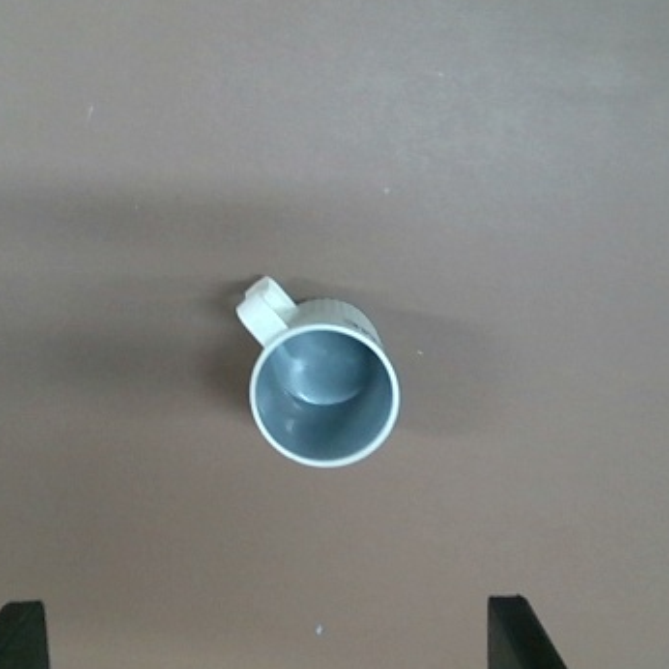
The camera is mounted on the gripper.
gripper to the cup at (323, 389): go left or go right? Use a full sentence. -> The side of the gripper that the cup at (323, 389) is on is the right.
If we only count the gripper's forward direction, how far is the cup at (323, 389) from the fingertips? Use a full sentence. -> For the fingertips to be even with the cup at (323, 389), the arm must advance 35.3 centimeters.
